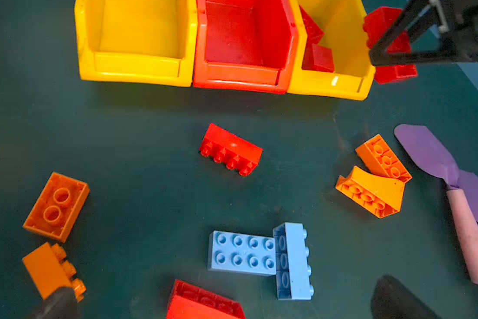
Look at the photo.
Splitting the photo into two halves along a vertical line through the gripper, is the purple-and-pink foam tools at pixel (471, 238) missing from the left or right part?
Answer: left
If a cursor moved straight across the picture from left to right, would it pass the loose red brick at pixel (230, 150) before the orange sloped bricks at pixel (370, 191)?
Answer: yes
Which wording, farther from or closer to, turns 'the purple-and-pink foam tools at pixel (471, 238) is ___ the lens than the stacked red bricks at pixel (206, 310)' into an incorrect statement?
Answer: closer to
Should the camera swing left or right to carry the purple-and-pink foam tools at pixel (471, 238) away from the centre of the view?
Answer: left
To wedge a folded napkin into the gap between the orange brick at pixel (50, 270) and the orange sloped bricks at pixel (370, 191), which side of the orange sloped bricks at pixel (370, 191) should it go against, from the camera's view: left or right?
Answer: left
Dragging the mouse pointer from the orange brick at pixel (50, 270) to the stacked red bricks at pixel (206, 310) in this image, which way would it move, left or right?
Answer: right
